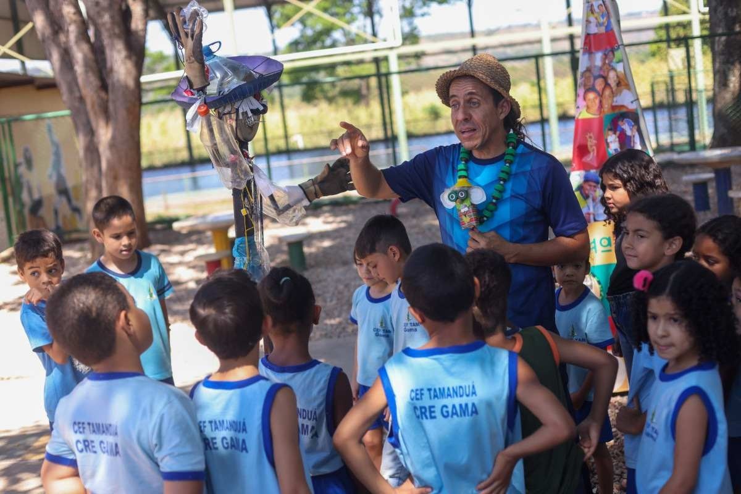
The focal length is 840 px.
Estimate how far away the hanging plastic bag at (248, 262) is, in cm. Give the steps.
Opposite edges: (253, 236), (253, 279)
Real size ≈ 15.9 cm
Apparent size = 279 - 236 = 43 px
Distance = focal length * real size / apparent size = 840 * 15.9 / 43 = 310.6 cm
